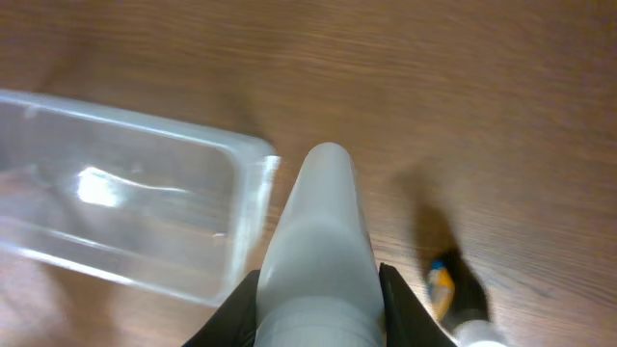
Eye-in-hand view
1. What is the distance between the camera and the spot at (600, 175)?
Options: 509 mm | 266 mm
266 mm
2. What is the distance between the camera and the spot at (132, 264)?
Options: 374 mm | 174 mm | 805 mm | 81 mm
374 mm
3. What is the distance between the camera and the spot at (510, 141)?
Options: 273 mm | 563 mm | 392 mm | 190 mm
273 mm
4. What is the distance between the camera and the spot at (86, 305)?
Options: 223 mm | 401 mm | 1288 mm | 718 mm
401 mm
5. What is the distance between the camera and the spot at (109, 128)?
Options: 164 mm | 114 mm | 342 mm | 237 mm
342 mm
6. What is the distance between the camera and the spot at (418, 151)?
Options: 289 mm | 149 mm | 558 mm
289 mm
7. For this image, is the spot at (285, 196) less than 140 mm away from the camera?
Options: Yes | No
No
